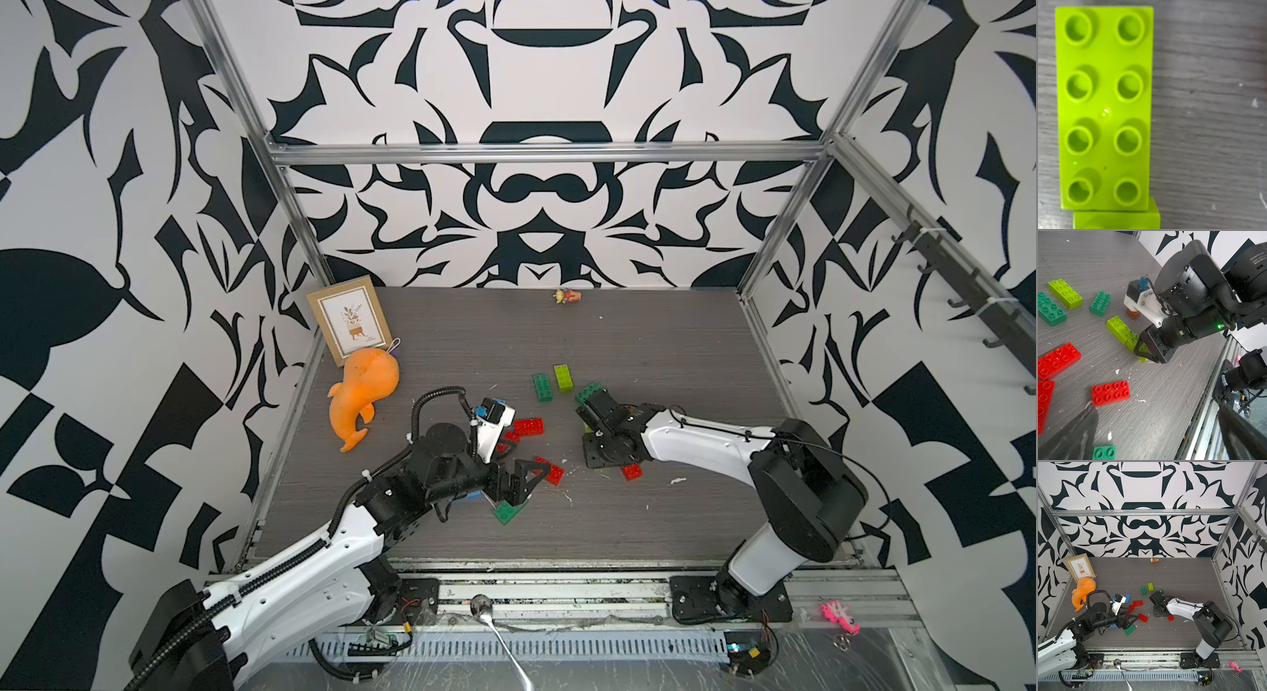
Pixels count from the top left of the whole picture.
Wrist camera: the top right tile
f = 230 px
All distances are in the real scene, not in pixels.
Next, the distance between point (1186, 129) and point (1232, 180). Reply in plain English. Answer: I'd say 1.1 inches.
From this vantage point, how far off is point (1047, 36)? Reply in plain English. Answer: Depth: 3.6 inches.
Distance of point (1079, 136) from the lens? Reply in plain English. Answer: It's about 2.8 inches away.
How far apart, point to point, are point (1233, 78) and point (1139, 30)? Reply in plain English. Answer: Best guess: 1.8 inches.
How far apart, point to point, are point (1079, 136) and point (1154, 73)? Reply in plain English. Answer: Roughly 1.6 inches in a straight line.
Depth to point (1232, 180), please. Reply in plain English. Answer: Maybe 3.9 inches.
